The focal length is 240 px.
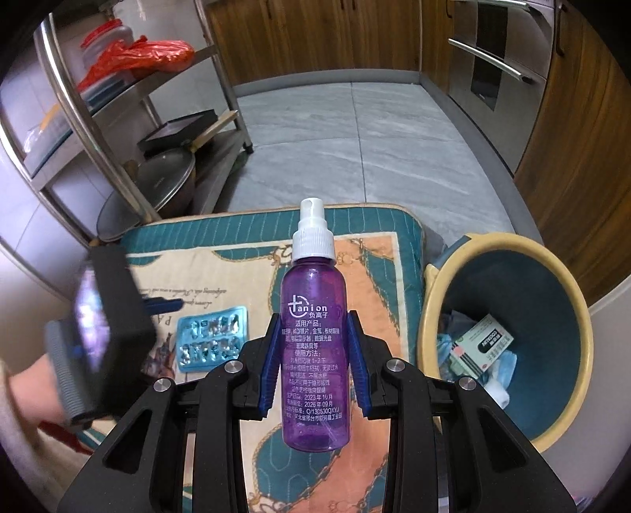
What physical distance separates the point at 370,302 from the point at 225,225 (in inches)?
8.97

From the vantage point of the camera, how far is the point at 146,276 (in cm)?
31.3

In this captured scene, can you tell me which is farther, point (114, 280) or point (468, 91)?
point (468, 91)

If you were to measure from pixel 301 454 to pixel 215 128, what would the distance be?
753mm

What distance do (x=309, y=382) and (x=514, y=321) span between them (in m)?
0.388

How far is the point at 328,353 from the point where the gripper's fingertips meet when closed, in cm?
3.5

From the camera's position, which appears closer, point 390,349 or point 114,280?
point 114,280

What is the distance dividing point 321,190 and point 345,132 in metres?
0.350

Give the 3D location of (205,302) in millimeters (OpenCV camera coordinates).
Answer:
(-137, 52, 277)

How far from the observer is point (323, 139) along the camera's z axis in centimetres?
83.4

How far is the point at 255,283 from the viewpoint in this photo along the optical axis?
0.281 meters

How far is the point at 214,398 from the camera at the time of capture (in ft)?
0.196

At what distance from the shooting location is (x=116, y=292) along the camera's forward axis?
103mm

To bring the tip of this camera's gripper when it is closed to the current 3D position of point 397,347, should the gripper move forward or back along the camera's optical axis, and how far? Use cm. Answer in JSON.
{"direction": "forward", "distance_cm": 8.5}

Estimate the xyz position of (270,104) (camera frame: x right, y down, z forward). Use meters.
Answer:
(-0.252, -0.867, 1.128)

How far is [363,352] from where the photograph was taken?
0.086 meters

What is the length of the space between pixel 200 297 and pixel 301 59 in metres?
1.479

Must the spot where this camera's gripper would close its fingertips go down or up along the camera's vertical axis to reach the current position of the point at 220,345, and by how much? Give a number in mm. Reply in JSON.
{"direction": "down", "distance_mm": 55}

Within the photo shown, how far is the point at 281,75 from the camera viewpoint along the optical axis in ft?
3.868

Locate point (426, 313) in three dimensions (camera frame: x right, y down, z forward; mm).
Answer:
(100, 47, 200)

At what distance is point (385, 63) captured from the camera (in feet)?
3.429

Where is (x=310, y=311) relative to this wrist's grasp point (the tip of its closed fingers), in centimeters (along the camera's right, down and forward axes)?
(-0.3, -1.6, -3.0)

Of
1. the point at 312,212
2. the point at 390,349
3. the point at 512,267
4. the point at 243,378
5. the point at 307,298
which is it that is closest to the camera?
the point at 243,378

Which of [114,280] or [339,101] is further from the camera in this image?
[339,101]

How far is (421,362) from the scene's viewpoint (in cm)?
18.0

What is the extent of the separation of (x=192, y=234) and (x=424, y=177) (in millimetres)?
654

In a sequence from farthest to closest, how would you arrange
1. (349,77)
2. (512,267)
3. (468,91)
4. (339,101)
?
(349,77) > (339,101) > (468,91) > (512,267)
